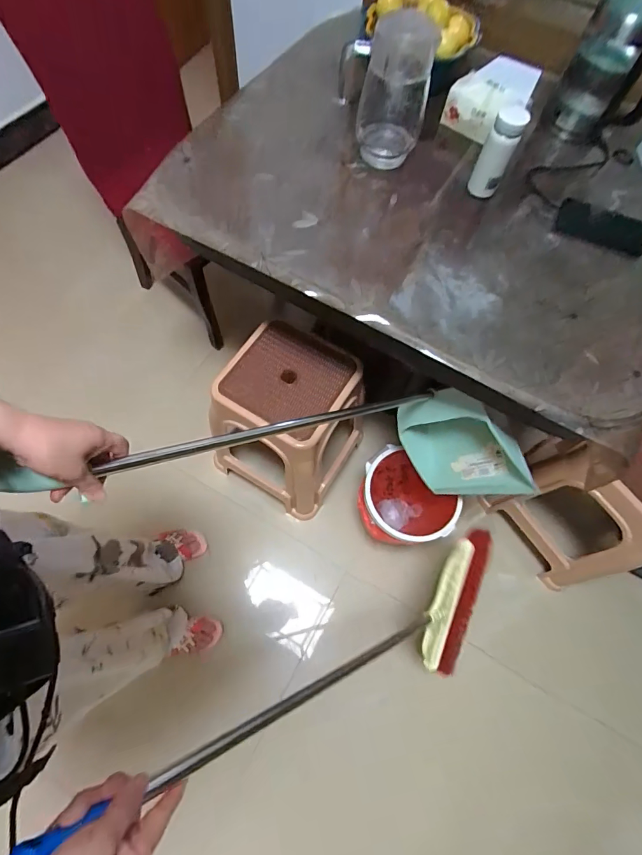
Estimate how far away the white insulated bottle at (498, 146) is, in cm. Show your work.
Edges: (519, 105), (475, 197)
True size ≈ 18.6 cm
Size in the image = √((519 − 475)² + (197 − 105)²) = 102 px
Focal length ≈ 410 px
Distance = focal length × true size ÷ size in the image = 410 × 18.6 ÷ 102 = 74.8 cm
